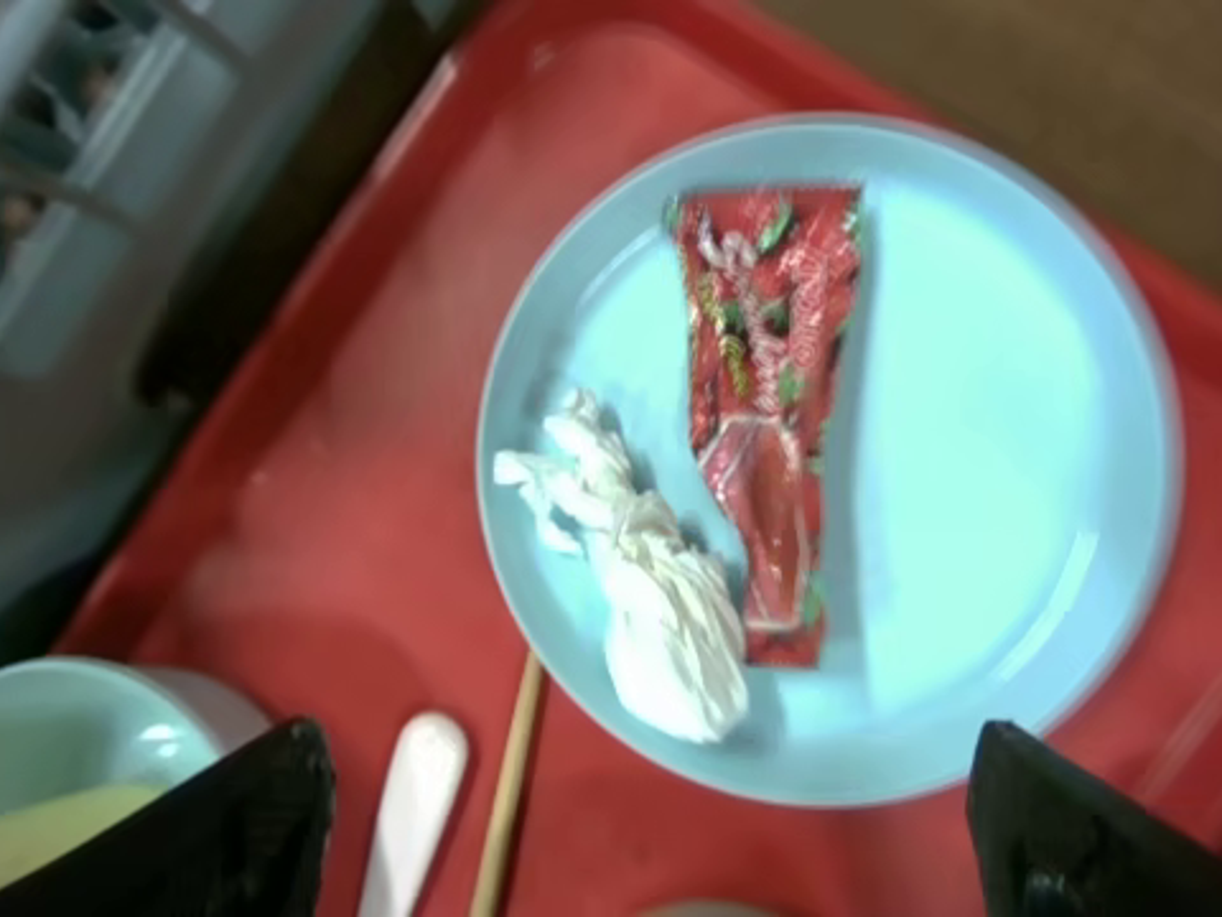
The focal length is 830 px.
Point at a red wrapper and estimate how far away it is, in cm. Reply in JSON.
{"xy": [767, 238], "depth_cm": 23.7}
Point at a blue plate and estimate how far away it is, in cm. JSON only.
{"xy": [1004, 482], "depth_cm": 23.2}
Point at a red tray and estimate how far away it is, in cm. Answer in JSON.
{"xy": [296, 582], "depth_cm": 26.2}
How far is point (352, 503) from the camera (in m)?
0.26
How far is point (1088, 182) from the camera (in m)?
0.24
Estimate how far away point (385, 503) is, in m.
0.26
